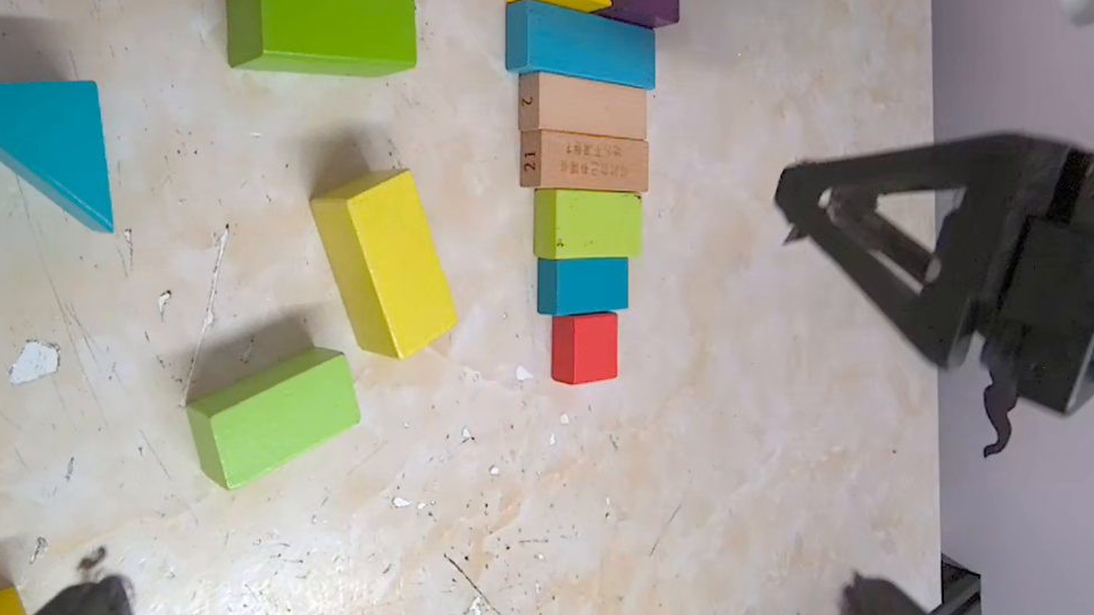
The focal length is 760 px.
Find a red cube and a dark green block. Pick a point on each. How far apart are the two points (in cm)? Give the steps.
Red cube: at (585, 335), depth ≈ 35.7 cm
Dark green block: at (305, 18), depth ≈ 25.5 cm
Difference across the image ≈ 16.0 cm
Depth difference = 35.7 - 25.5 = 10.2 cm
Distance = √(difference across the image² + depth difference²) = √(16.0² + 10.2²) = 19.0 cm
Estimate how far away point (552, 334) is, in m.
0.363
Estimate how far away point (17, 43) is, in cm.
22.9
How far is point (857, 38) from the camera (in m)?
0.565
